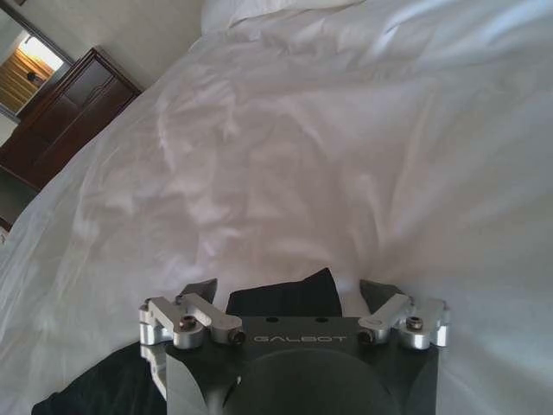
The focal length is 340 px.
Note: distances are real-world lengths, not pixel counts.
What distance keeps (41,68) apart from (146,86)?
0.798 metres

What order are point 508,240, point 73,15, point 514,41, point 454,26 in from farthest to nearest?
point 73,15 → point 454,26 → point 514,41 → point 508,240

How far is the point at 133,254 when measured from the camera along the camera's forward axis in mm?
427

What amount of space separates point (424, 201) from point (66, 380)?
15.35 inches

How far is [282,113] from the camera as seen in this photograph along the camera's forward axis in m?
0.386

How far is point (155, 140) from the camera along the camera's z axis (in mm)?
658

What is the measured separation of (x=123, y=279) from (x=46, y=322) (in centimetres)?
16.7

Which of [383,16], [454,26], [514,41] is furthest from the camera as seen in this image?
[383,16]

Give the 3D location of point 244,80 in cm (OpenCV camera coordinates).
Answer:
(-4.4, -20.1, 52.3)

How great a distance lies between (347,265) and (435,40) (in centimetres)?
22.5

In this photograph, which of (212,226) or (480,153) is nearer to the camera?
(480,153)

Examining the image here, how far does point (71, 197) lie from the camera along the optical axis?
0.851 meters

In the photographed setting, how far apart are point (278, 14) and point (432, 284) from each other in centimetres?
65.4

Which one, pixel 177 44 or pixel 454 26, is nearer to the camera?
pixel 454 26

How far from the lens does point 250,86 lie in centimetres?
49.1

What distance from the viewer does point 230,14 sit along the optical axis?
888 mm

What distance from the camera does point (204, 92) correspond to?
1.952ft

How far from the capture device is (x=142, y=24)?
9.233 ft

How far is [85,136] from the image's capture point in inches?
103.30

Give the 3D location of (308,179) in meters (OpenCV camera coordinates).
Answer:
(0.031, -0.027, 0.296)

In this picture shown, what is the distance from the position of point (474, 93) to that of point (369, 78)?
123mm

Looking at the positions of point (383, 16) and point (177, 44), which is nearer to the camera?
point (383, 16)

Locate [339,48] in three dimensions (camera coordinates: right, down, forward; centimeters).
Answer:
(8.3, -20.4, 42.4)
